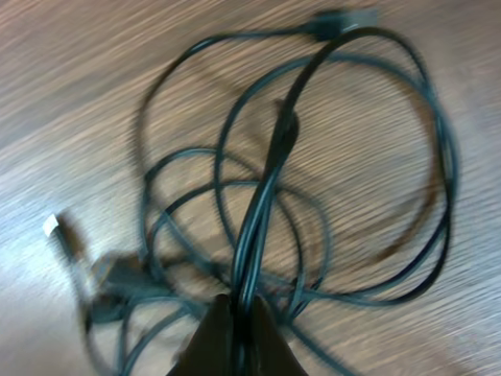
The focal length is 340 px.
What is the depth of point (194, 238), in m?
0.180
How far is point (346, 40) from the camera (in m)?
0.171
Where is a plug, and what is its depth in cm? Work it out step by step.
Position in the image: (332, 22)
Edge pixels: (306, 28), (376, 18)
Size in the image = sqrt((376 - 306)^2 + (28 - 18)^2) = 71 px
Actual size: about 3.5 cm
Depth = focal length * actual size / size in the image = 340 * 3.5 / 71 = 16.8 cm
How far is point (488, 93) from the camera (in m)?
0.170
